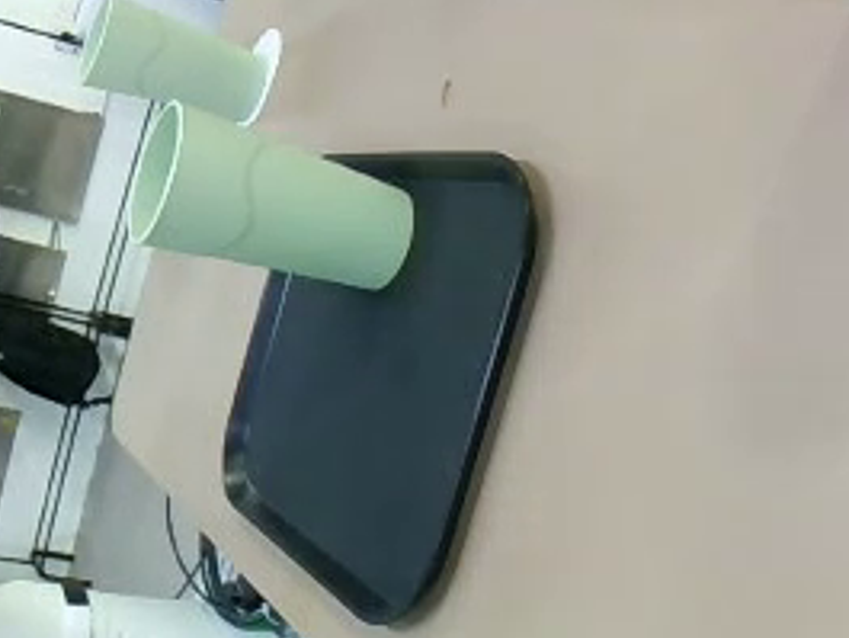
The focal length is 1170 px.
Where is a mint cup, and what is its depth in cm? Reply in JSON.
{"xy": [225, 190], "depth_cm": 63.0}
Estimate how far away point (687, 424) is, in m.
0.460
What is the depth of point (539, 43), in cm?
60.7
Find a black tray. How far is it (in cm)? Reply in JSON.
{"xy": [370, 389], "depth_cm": 71.2}
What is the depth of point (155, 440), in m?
1.095
